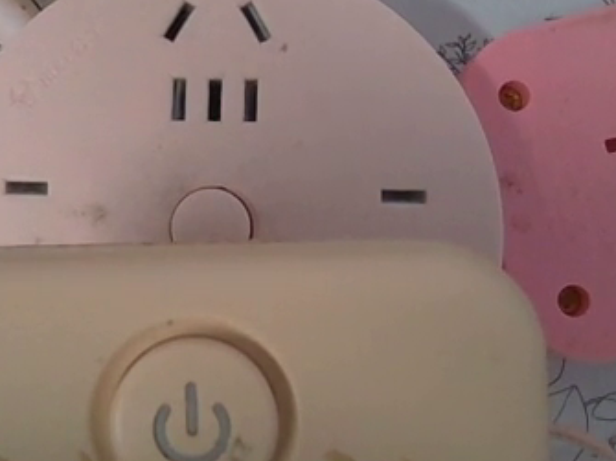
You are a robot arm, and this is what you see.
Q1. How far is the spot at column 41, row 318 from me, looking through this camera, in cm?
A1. around 6.1 cm

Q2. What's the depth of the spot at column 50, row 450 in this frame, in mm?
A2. around 60 mm

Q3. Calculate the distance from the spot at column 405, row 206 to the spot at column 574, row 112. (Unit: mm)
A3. around 44 mm

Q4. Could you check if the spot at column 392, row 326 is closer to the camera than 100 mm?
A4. yep

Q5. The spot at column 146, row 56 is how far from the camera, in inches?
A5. around 5.3 in

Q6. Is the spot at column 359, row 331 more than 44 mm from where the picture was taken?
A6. yep

